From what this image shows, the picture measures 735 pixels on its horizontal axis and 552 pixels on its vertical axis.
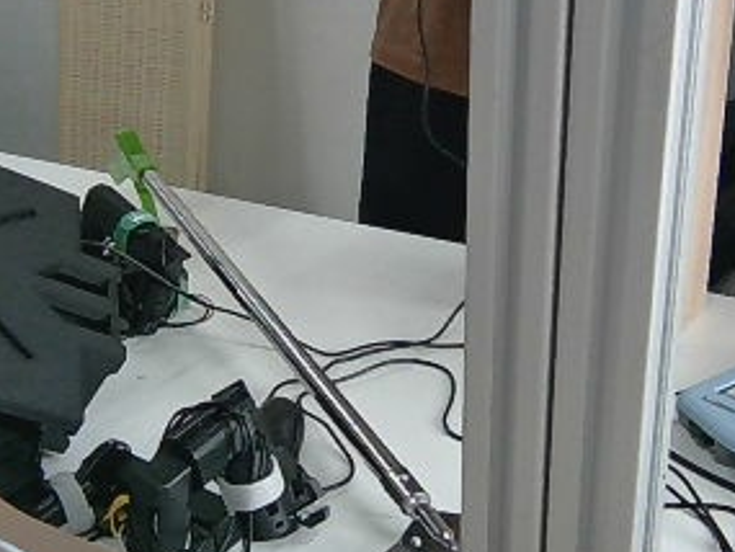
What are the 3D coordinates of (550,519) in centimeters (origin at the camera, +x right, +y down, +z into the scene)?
(5.9, 7.9, 38.7)

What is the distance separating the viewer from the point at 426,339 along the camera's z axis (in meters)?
1.032

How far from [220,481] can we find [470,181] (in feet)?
1.139

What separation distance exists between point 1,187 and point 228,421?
31.5 centimetres

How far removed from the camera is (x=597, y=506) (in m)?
0.381

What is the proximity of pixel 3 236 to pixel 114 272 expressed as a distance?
0.276ft

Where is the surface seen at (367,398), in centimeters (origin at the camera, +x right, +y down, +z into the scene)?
(0.0, 9.6, 93.2)

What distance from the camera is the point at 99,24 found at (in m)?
2.657

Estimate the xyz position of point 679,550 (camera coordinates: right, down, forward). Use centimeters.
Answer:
(19.3, 17.0, 73.9)

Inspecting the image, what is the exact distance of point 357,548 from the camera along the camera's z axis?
2.431 feet

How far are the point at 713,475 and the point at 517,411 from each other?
487 millimetres

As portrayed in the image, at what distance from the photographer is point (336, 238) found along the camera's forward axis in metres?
1.268

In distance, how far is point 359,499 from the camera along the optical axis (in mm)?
794

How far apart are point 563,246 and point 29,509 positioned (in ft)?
1.604

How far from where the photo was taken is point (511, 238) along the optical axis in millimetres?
365

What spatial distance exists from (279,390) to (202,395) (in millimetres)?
61

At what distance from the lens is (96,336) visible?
80.6cm

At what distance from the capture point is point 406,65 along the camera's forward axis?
137.3 centimetres
